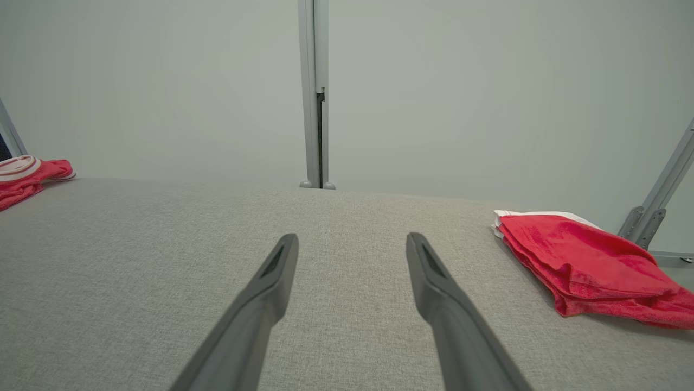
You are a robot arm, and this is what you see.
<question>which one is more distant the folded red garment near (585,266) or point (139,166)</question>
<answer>Point (139,166).</answer>
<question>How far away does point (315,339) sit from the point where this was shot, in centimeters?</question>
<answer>20.9 centimeters.</answer>
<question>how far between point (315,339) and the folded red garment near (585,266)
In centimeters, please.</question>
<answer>27.2 centimeters.</answer>
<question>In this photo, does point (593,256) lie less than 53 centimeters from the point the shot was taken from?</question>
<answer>Yes.</answer>
